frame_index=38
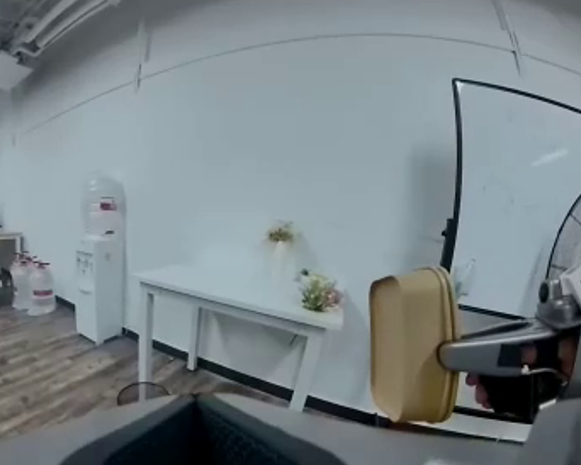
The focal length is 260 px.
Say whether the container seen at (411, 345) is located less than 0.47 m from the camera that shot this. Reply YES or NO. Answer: YES.
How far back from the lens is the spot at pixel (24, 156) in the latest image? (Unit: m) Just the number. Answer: 2.09
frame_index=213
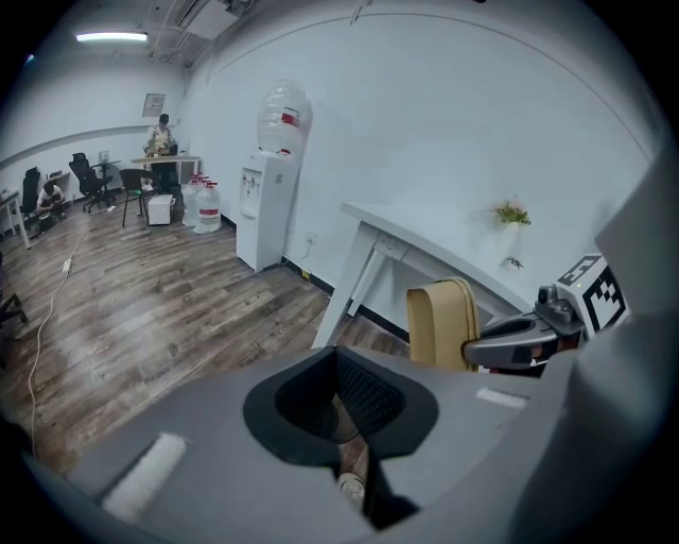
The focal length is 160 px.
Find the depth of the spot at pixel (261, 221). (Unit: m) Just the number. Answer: 0.99
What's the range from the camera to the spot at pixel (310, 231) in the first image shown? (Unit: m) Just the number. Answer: 1.45
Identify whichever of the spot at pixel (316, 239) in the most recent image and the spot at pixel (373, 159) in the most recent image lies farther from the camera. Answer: spot at pixel (316, 239) in the most recent image
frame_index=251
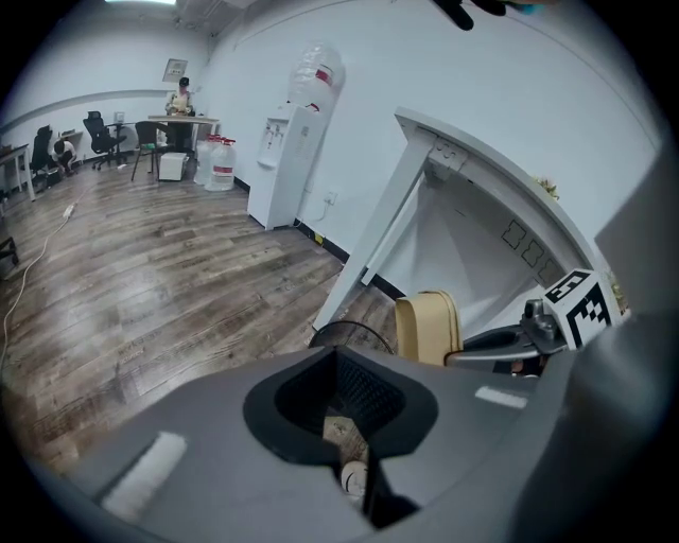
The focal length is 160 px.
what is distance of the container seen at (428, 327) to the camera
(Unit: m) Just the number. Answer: 0.17
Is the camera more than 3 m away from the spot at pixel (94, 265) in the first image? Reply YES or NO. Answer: NO.
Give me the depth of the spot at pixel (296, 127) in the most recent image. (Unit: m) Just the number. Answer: 0.74
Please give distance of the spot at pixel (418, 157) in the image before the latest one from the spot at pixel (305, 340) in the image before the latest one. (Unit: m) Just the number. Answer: 1.15
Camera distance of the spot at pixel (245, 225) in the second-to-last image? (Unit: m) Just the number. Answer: 1.04
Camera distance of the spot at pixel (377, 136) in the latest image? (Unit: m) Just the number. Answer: 0.75
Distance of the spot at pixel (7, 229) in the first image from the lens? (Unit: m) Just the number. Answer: 2.22
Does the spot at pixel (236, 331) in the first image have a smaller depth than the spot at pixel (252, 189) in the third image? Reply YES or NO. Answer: NO.
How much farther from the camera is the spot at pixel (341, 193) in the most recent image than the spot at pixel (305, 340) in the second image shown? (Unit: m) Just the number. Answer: 0.15
